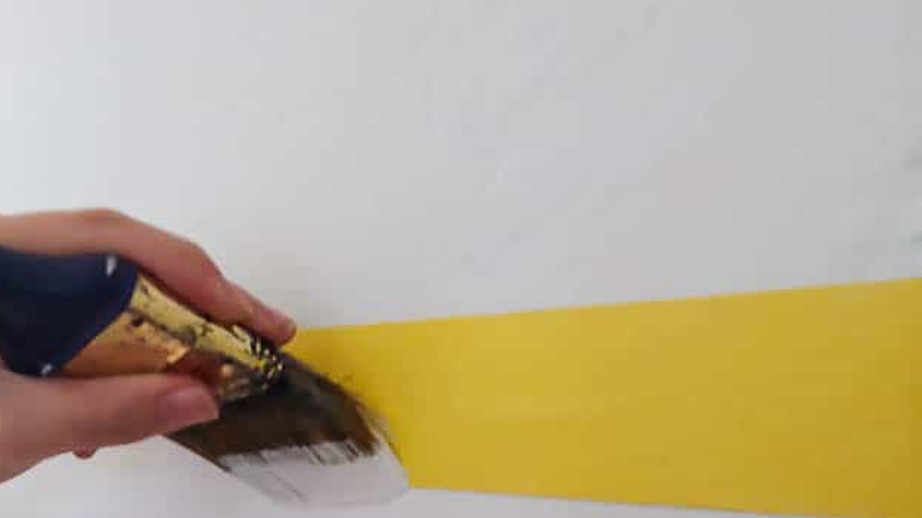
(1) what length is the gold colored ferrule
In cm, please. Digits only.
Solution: 6.4
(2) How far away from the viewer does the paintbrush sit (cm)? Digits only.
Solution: 31.7
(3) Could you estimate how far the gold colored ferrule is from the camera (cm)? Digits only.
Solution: 33.5
